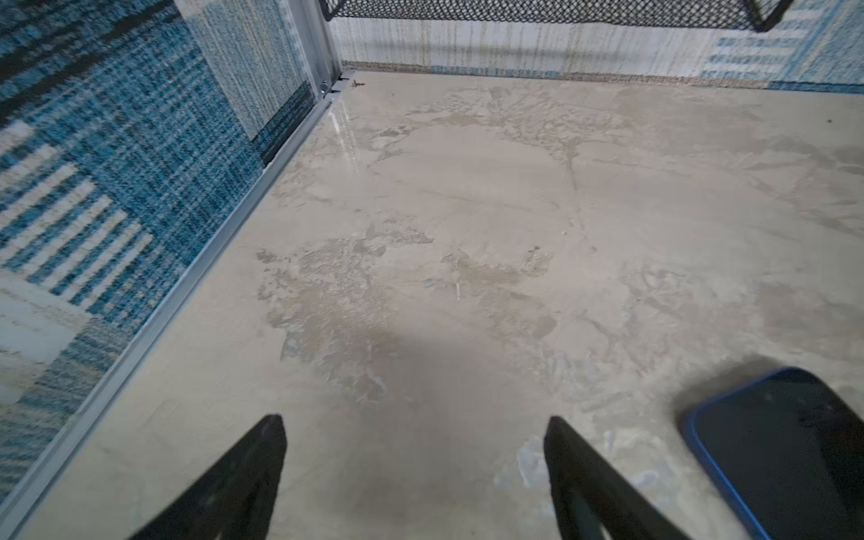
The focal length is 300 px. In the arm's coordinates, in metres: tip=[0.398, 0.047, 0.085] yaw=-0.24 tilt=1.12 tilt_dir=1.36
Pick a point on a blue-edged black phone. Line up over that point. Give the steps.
Blue-edged black phone: at (775, 437)
Where the gripper would land: (427, 459)
Error right in the image ≈ 0.156 m
Error up in the image ≈ 0.005 m
Image right, in the arm's axes = (cos(yaw), sin(yaw)) = (cos(-0.24), sin(-0.24)) = (0.971, -0.238)
Image up, in the arm's axes = (-sin(yaw), cos(yaw)) = (0.238, 0.971)
Move = error right · image right + error up · image up = 0.156 · (0.971, -0.238) + 0.005 · (0.238, 0.971) = (0.153, -0.032) m
Target = tip + move = (0.398, 0.047) + (0.153, -0.032) = (0.551, 0.015) m
Length of the move = √(0.153² + (-0.032)²) = 0.156 m
Lined up to begin with (within 0.02 m)? 0.156 ≥ 0.02, so no
